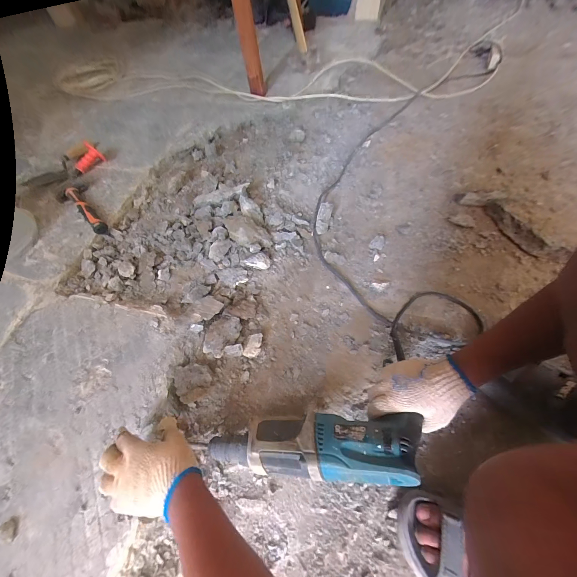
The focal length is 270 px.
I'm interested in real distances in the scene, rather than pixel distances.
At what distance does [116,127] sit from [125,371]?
46.95 inches

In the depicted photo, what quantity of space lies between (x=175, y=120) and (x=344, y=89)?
85.4 cm

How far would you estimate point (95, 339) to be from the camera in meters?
0.620

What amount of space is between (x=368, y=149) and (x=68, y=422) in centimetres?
116.5

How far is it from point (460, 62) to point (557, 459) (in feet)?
5.863

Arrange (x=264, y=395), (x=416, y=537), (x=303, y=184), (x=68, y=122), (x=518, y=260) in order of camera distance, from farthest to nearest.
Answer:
(x=68, y=122) → (x=303, y=184) → (x=518, y=260) → (x=264, y=395) → (x=416, y=537)

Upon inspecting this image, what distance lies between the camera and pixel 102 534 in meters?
0.421

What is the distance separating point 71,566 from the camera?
15.92 inches

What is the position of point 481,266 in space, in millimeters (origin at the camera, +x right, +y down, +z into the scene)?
(487, -54, 682)

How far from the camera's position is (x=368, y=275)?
68.6cm

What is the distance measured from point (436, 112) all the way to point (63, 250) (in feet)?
4.631

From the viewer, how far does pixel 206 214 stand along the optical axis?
2.738 ft

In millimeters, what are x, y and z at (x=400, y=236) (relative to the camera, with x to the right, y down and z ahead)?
(307, -141, 743)

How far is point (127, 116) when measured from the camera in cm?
123.8

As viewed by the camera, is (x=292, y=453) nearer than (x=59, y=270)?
Yes

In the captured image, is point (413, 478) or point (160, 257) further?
point (160, 257)

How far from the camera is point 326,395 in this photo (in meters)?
0.541

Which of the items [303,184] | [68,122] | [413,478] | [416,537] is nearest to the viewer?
[413,478]

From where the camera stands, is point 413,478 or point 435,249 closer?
point 413,478

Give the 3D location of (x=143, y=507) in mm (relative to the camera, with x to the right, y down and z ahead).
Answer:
(-197, 299, 361)

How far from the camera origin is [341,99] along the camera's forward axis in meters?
1.163

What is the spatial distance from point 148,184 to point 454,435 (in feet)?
3.680

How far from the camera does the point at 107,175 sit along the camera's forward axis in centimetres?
96.3
